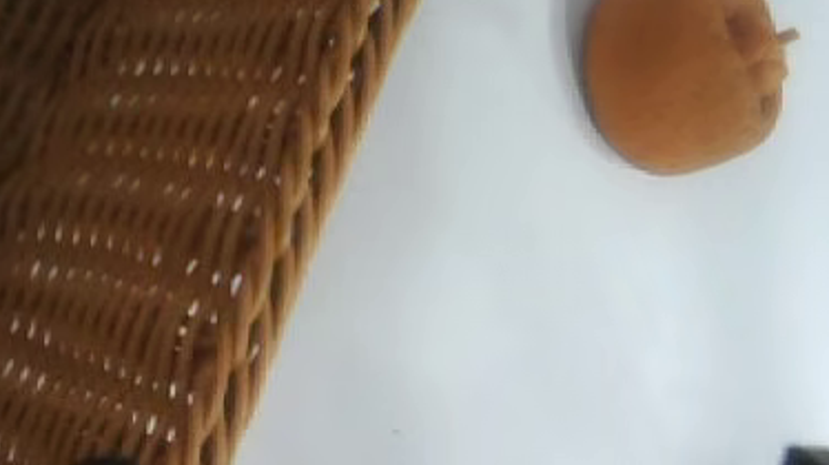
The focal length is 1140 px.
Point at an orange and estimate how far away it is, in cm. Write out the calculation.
Position in the image: (683, 60)
Edge pixels: (596, 130), (765, 1)
Apparent size = √((765 - 596)² + (130 - 1)²) = 213 px
Actual size ≈ 7.5 cm
Depth = focal length · actual size / apparent size = 1140 · 7.5 / 213 = 40.1 cm
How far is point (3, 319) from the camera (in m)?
0.252
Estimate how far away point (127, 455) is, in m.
0.220
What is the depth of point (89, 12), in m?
0.277
